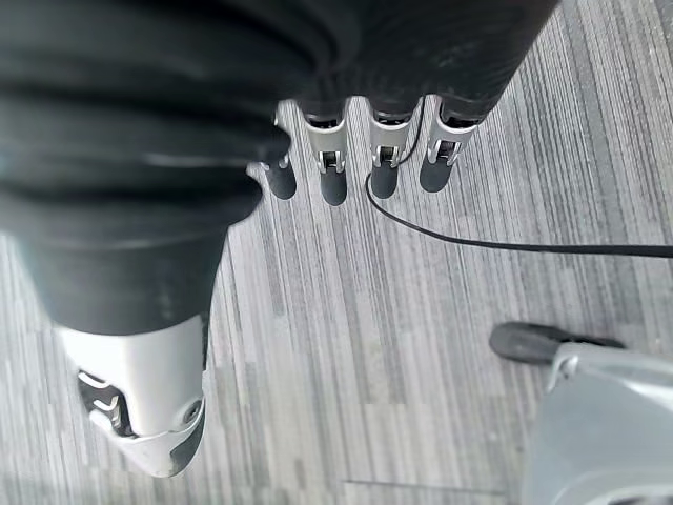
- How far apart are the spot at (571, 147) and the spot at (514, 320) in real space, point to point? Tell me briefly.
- Best guess: 10 inches.
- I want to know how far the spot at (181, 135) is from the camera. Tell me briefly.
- Its depth is about 2 inches.
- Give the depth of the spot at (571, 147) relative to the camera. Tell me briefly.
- It's about 19 inches away.
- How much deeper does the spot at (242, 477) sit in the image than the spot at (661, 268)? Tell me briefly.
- by 13 inches
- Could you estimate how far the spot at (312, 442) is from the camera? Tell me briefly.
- Maybe 27 inches.
